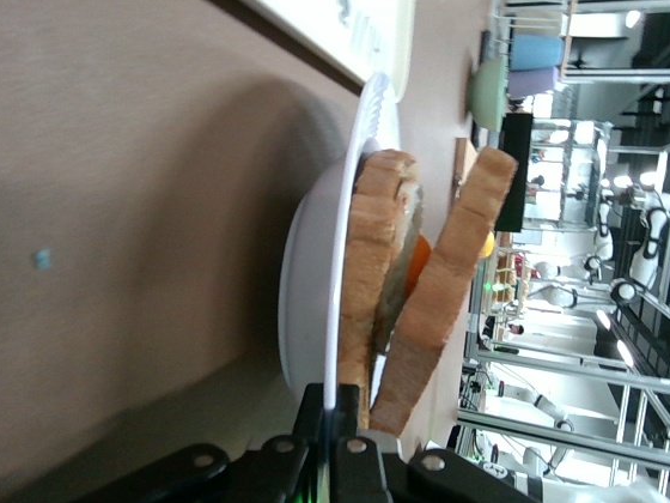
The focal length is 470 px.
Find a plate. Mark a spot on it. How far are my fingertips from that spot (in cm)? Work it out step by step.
Where the fingertips would meet: at (331, 427), depth ≈ 16.4 cm
Plate: at (312, 264), depth ≈ 15.8 cm
Forward = object depth - fingertip depth = 15.8 - 16.4 = -0.6 cm
Right of the fingertips ≈ -0.6 cm
Down from the fingertips ≈ -5.8 cm
Distance = √(forward² + right² + down²) = √((-0.6)² + (-0.6)² + (-5.8)²) = 5.9 cm
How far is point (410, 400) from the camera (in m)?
0.178
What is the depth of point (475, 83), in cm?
82.1
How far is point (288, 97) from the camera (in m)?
0.216
